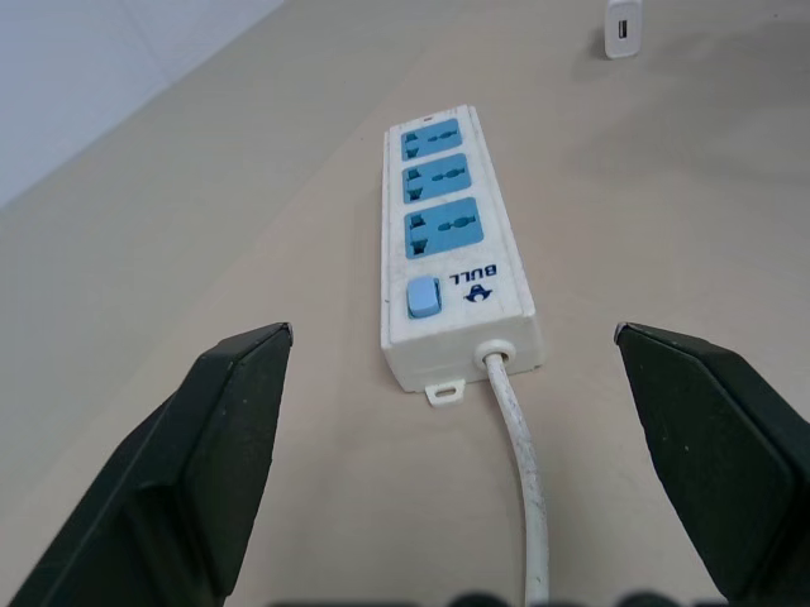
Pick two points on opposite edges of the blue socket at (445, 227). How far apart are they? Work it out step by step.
Actual size ~ 3.2 cm
Edge pixels: (405, 237), (479, 219)
Size in the image = sqrt((479 - 405)**2 + (237 - 219)**2) = 76 px
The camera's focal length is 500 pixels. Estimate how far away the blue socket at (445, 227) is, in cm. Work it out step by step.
Depth = focal length * actual size / size in the image = 500 * 3.2 / 76 = 21.1 cm
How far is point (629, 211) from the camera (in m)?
0.233
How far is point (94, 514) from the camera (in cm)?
5.7
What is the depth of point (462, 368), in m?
0.189
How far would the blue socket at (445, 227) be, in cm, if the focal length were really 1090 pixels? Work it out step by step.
Depth = focal length * actual size / size in the image = 1090 * 3.2 / 76 = 45.9 cm
